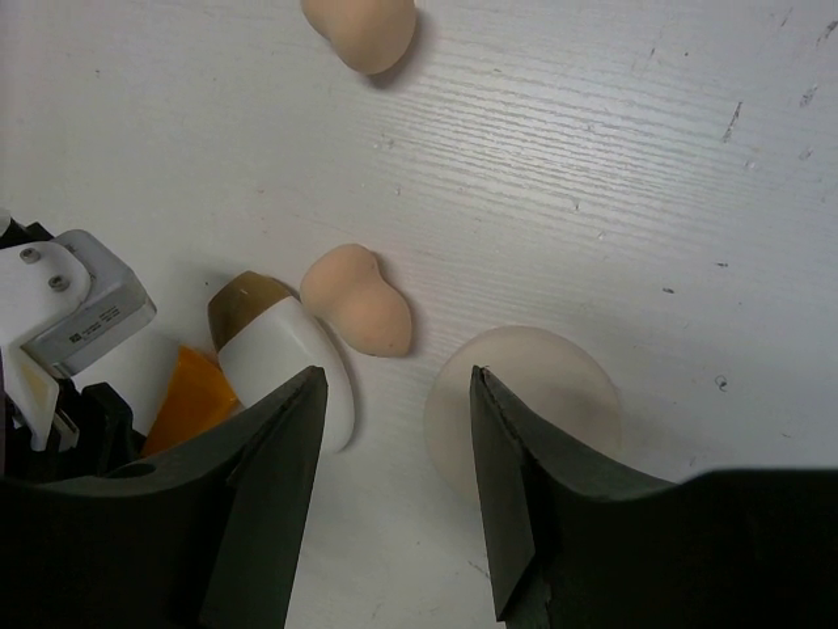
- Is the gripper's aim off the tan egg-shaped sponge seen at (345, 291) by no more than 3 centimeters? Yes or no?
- no
